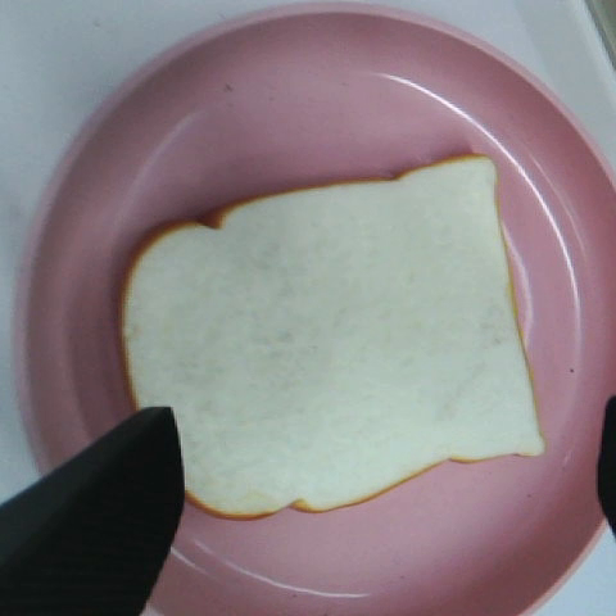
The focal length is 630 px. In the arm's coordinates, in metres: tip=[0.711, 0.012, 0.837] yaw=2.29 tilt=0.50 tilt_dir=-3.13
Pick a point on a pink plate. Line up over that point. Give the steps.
Pink plate: at (306, 95)
Going straight down, the gripper lands at: (295, 384)
Gap right in the picture ≈ 0.006 m
Gap up in the picture ≈ 0.095 m
Picture right, in the arm's axes = (cos(yaw), sin(yaw)) = (cos(2.29), sin(2.29)) = (-0.659, 0.752)
Picture up, in the arm's axes = (-sin(yaw), cos(yaw)) = (-0.752, -0.659)
Move = gap right × picture right + gap up × picture up = 0.006 × (-0.659, 0.752) + 0.095 × (-0.752, -0.659) = (-0.075, -0.058) m
Target = tip + move = (0.711, 0.012) + (-0.075, -0.058) = (0.636, -0.046) m
Distance to move = √((-0.075)² + (-0.058)²) = 0.095 m
Lined up before the move (within 0.02 m)? 0.095 ≥ 0.02, so no
